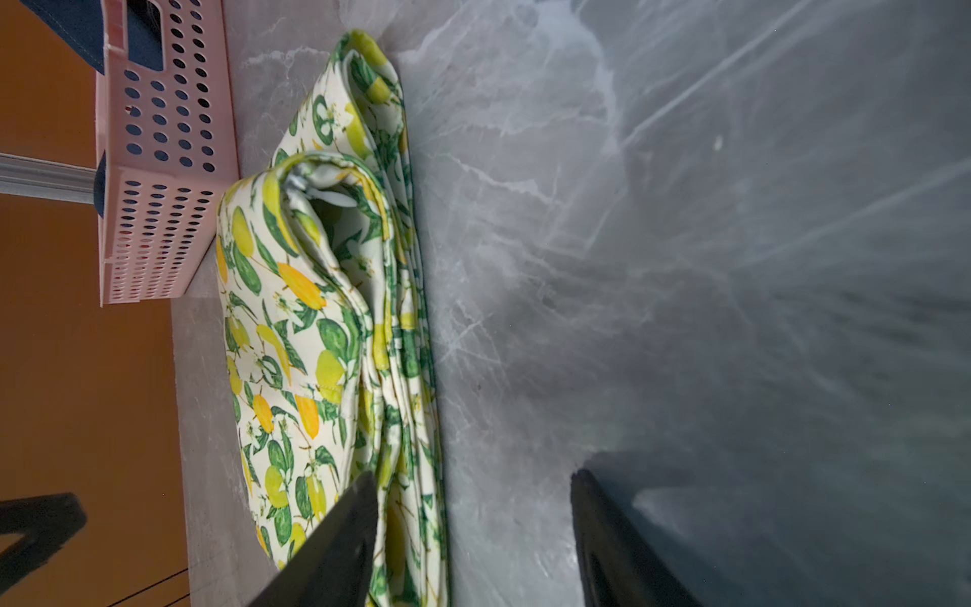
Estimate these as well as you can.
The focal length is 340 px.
### Should a centred tool travel towards or away from the right side of the frame to grab the pink perforated basket at (167, 135)?
away from

### Camera's-eye view: which sideways move, right or left, would risk hitting the lemon-print skirt at (318, 260)?
left

